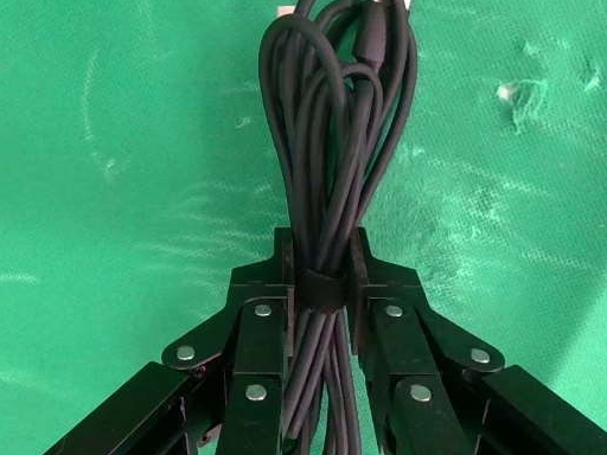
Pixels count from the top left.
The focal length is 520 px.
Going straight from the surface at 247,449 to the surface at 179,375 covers 26 millimeters.
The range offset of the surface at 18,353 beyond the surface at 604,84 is 26 millimeters.
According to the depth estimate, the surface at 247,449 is 80 millimeters from the camera.
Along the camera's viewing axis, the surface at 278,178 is 177 millimeters out.
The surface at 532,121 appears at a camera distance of 171 millimeters.
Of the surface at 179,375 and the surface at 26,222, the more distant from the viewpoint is the surface at 26,222.
